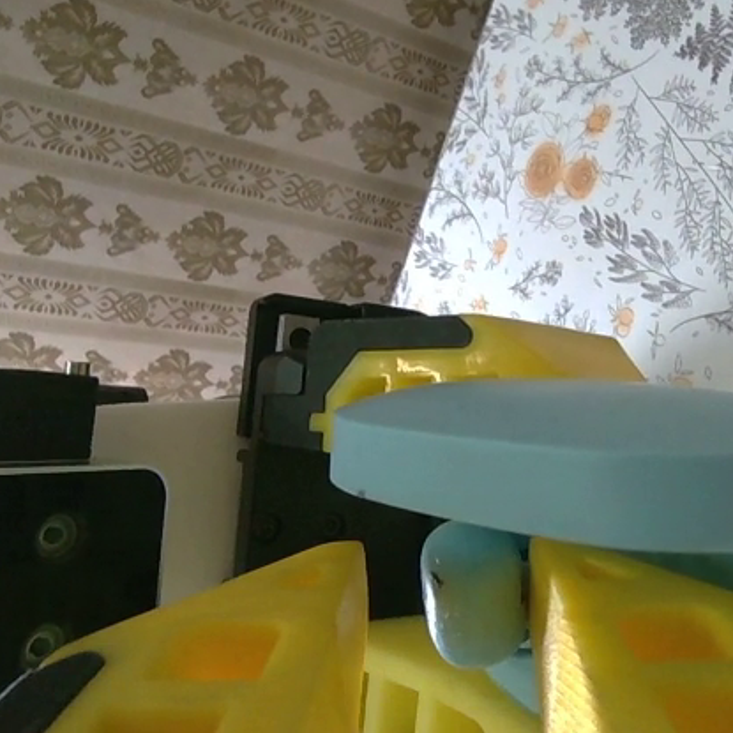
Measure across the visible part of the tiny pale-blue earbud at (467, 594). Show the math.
Actual size ≈ 1.3 cm
Opposite edges: (424, 597), (521, 591)
Size in pixels = √((521 - 424)² + (597 - 591)²) = 97 px
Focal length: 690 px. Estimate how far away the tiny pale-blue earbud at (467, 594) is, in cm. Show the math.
Distance from the camera = focal length × actual size / size in pixels = 690 × 1.3 / 97 = 9.2 cm
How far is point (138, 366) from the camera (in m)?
0.651
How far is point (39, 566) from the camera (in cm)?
10.8
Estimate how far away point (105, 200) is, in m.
0.581
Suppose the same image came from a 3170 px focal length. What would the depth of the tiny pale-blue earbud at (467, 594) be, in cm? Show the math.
Distance from the camera = focal length × actual size / size in pixels = 3170 × 1.3 / 97 = 42.5 cm
